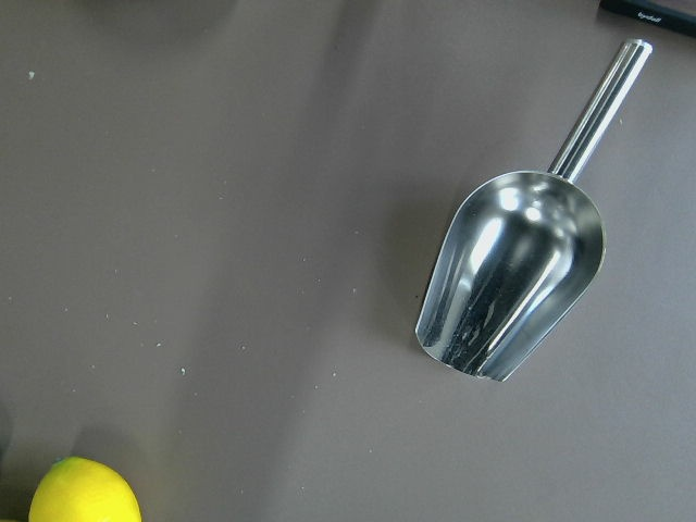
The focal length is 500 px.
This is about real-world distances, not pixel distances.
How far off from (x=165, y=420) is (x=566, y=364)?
0.296 meters

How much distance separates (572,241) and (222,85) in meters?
0.272

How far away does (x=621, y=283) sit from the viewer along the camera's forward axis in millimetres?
356

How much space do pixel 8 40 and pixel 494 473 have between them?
1.614 ft

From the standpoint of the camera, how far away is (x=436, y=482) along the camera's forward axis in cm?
36.3

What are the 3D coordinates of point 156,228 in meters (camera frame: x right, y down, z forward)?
(-0.146, -0.023, 0.379)

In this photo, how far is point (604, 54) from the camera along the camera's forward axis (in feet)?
1.176

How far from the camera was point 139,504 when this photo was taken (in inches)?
14.85

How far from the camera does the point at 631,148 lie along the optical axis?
1.169 feet

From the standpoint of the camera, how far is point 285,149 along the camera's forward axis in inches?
14.69

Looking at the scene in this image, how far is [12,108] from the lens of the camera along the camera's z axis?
38.8 centimetres

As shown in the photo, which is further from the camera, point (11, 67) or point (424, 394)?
point (11, 67)

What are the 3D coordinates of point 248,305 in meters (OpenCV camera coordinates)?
(-0.075, 0.034, 0.374)

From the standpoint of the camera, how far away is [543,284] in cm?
33.2

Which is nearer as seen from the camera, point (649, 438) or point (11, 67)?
point (649, 438)

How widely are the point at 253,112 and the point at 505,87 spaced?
185 mm

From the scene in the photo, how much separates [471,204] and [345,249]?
97 millimetres

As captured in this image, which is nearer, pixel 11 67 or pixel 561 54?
pixel 561 54

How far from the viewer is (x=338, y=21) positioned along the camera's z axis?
0.372 m

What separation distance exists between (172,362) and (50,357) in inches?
3.77

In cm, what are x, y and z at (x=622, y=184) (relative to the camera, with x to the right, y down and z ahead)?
(19.4, -5.3, 35.7)
